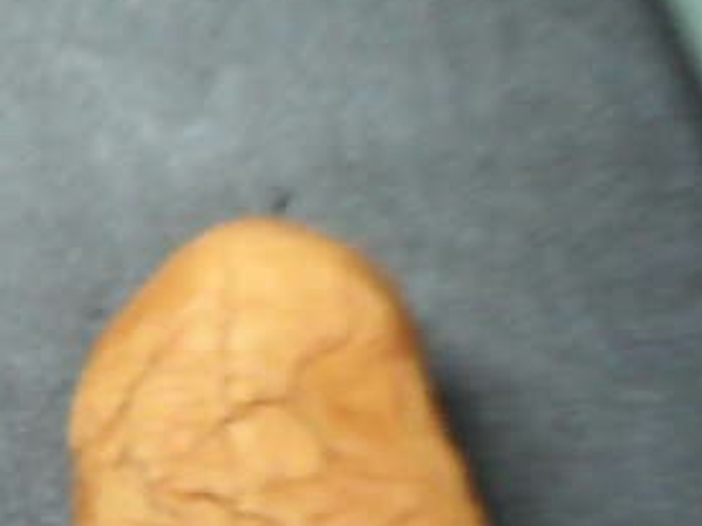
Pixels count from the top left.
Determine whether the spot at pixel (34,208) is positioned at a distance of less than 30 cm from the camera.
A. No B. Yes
B. Yes

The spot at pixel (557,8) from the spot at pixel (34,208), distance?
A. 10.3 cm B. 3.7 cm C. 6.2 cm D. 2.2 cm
A. 10.3 cm

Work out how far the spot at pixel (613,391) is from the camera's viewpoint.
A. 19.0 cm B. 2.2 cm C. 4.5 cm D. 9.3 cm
A. 19.0 cm

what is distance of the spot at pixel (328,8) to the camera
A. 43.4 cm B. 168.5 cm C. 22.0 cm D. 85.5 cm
C. 22.0 cm

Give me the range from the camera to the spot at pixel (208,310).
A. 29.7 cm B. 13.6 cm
B. 13.6 cm

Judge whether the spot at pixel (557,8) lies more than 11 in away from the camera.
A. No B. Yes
A. No

